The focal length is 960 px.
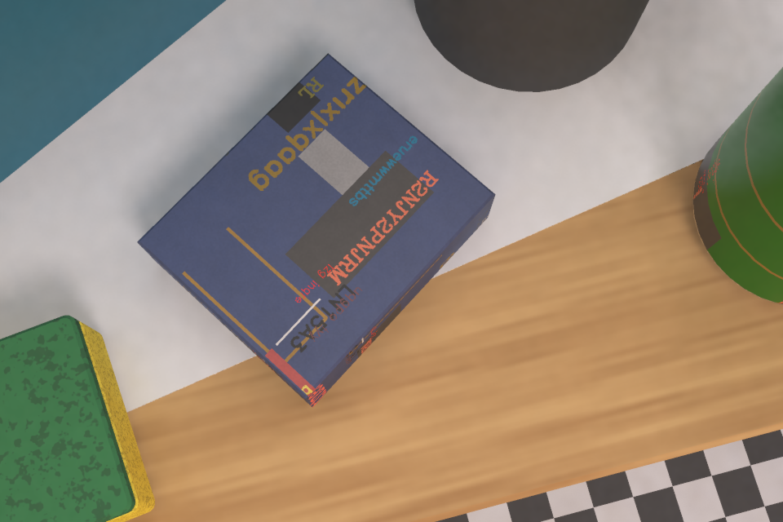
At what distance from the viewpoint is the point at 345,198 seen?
29.2 cm

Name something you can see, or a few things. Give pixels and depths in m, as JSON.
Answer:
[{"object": "box", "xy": [319, 227], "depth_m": 0.290}]

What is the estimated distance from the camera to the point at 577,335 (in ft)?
1.01

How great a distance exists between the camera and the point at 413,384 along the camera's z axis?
30.5cm

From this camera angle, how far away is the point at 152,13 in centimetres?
31.1

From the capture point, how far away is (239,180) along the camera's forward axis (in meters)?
0.29

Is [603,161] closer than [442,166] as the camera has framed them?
No

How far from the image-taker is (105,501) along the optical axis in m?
0.27

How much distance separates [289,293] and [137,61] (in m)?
0.10

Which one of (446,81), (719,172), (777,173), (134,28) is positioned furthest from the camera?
(446,81)

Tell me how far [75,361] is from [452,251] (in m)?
0.12

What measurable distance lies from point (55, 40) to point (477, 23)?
0.13m

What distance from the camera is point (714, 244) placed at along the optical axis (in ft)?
0.99

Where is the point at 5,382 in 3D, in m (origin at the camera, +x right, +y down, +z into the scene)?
(-0.111, 0.035, 0.274)

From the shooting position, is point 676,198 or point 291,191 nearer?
point 291,191

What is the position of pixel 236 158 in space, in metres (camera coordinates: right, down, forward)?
(-0.048, -0.032, 0.295)

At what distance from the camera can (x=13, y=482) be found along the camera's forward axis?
0.27 metres

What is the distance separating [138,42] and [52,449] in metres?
0.14
